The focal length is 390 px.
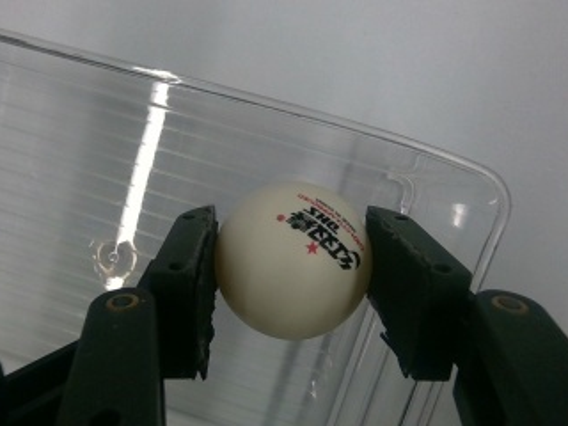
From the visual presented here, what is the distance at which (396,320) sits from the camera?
0.081 m

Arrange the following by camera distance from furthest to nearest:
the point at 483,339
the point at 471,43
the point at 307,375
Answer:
the point at 307,375 > the point at 471,43 > the point at 483,339

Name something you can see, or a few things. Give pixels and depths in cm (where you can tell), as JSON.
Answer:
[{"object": "clear plastic tray", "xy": [15, 178]}, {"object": "white ping-pong ball", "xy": [290, 261], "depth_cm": 7.2}]

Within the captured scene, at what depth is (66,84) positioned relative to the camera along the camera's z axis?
0.182 metres

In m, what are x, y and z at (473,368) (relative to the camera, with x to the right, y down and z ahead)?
(0.032, 0.027, 0.068)

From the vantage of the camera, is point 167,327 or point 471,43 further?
point 471,43

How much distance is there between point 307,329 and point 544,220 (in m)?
0.160

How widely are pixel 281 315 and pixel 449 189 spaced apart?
138mm

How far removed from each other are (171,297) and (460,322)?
5.3 cm

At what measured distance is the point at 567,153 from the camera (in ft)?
0.595

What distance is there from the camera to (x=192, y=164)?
7.28 inches

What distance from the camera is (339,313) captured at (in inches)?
3.09

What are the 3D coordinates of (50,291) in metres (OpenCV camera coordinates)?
(-0.126, 0.043, 0.198)

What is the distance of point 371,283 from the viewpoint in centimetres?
9.3

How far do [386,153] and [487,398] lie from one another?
13.4 cm

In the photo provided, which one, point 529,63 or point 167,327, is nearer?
point 167,327

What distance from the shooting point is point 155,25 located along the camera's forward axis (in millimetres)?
178

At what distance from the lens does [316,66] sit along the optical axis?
0.178 meters
